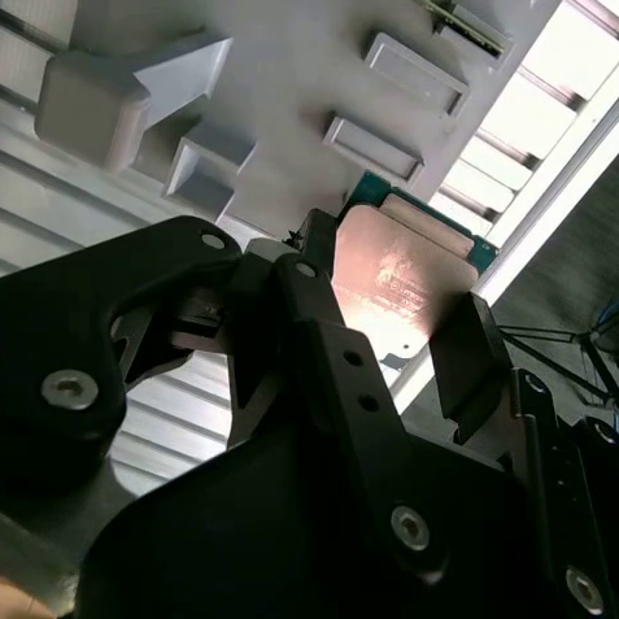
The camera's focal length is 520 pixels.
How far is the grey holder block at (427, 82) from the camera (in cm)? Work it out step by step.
Actual span ≈ 5.7 cm
Opposite edges: (371, 46), (463, 105)
Span in pixels = √((463 − 371)² + (105 − 46)²) = 109 px
Depth = focal length × actual span ÷ span in pixels = 520 × 5.7 ÷ 109 = 27.2 cm
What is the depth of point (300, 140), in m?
0.299
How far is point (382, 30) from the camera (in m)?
0.267
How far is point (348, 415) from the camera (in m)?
0.073
